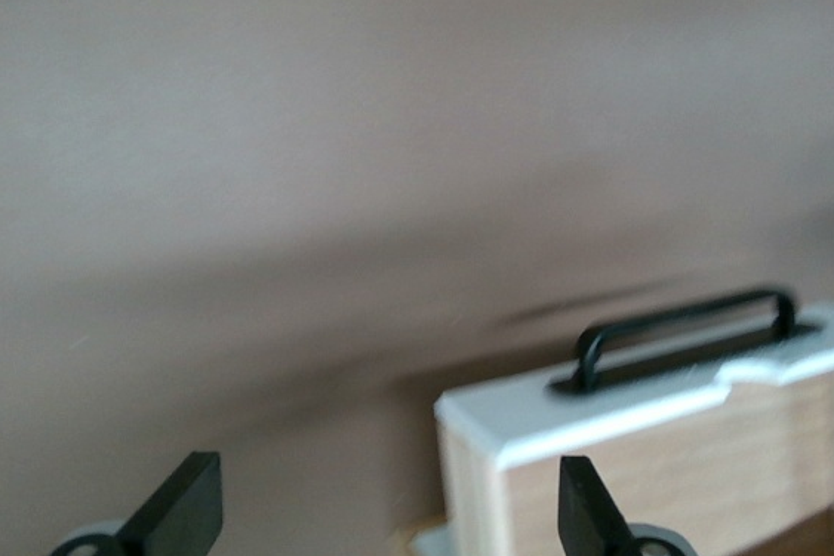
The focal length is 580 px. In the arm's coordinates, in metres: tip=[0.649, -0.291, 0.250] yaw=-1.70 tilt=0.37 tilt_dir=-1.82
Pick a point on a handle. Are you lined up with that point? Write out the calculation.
Handle: pixel (590, 346)
Where the gripper would land: (282, 295)
Error right in the picture ≈ 0.161 m
Error up in the picture ≈ -0.020 m
Picture right, in the arm's axes = (cos(yaw), sin(yaw)) = (cos(-1.70), sin(-1.70)) = (-0.129, -0.992)
Picture up, in the arm's axes = (-sin(yaw), cos(yaw)) = (0.992, -0.129)
Move = error right × picture right + error up × picture up = 0.161 × (-0.129, -0.992) + (-0.020) × (0.992, -0.129) = (-0.041, -0.157) m
Target = tip + move = (0.649, -0.291) + (-0.041, -0.157) = (0.608, -0.448) m
Length of the move = √((-0.041)² + (-0.157)²) = 0.162 m
Lined up (within 0.02 m)? 0.162 ≥ 0.02, so no
